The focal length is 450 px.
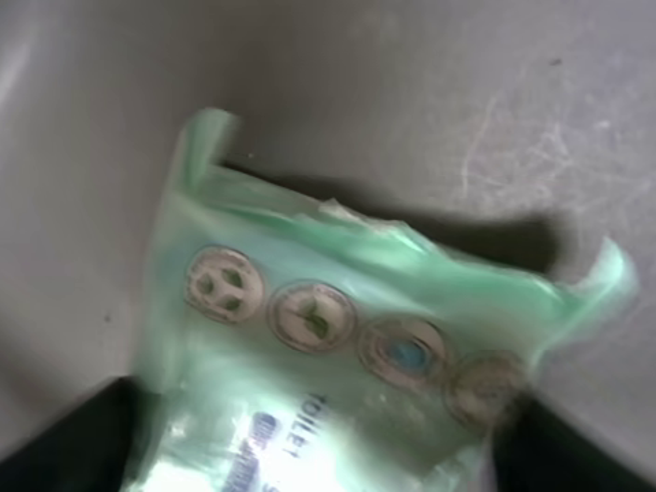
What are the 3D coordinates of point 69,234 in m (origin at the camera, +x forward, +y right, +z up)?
(0.098, -0.060, 0.003)

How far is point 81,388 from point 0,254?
39 mm

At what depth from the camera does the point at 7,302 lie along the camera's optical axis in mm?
104

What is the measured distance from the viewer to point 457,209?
9.1 centimetres

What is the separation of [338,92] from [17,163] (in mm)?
75

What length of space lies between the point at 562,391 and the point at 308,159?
73mm

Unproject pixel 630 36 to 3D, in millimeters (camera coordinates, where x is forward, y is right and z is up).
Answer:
(82, 53, 37)

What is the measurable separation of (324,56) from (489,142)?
3.6 cm

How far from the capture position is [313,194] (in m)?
0.093

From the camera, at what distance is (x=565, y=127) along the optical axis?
0.282 feet

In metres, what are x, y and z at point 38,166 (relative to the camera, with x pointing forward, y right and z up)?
(0.096, -0.066, 0.018)

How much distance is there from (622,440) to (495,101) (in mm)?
78

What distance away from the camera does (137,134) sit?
9.3cm

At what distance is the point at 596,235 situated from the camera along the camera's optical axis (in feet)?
0.294

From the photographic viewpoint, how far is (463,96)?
0.283ft

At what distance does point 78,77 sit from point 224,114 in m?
0.033

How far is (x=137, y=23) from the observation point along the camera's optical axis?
8.8 cm

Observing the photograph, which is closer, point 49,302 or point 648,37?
point 648,37

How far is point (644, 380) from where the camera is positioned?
0.095 meters
